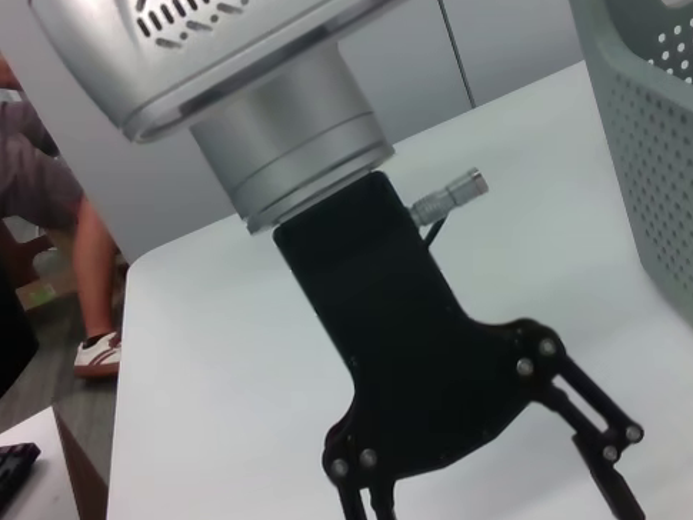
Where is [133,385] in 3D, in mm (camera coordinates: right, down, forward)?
(-145, 86, 606)

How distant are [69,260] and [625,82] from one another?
2.17 metres

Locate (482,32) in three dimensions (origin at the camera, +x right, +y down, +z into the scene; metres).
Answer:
(0.126, -0.212, 0.798)

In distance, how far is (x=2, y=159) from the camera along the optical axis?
2.00 meters

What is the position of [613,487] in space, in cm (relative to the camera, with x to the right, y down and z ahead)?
(9.9, 8.5, 31.9)

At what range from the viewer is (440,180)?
683 millimetres

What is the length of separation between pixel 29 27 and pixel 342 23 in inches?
24.70

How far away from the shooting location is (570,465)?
0.40 metres

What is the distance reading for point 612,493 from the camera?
320 millimetres

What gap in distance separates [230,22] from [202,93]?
0.067 ft

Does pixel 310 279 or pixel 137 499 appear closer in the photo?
pixel 310 279

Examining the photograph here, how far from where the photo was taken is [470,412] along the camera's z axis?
0.29 meters

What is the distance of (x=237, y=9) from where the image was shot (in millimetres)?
232

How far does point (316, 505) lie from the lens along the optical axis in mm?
441

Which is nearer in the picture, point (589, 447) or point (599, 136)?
point (589, 447)

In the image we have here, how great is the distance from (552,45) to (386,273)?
0.60 m

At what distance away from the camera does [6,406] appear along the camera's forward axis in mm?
2124

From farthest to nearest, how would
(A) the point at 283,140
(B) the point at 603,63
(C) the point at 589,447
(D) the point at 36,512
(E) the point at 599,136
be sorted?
(D) the point at 36,512 → (E) the point at 599,136 → (B) the point at 603,63 → (C) the point at 589,447 → (A) the point at 283,140

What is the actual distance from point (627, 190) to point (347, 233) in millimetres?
222

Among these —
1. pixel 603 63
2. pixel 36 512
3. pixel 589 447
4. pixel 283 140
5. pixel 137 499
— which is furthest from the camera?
pixel 36 512

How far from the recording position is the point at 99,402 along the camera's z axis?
6.494 feet

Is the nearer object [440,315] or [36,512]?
[440,315]

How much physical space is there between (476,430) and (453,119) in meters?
0.52
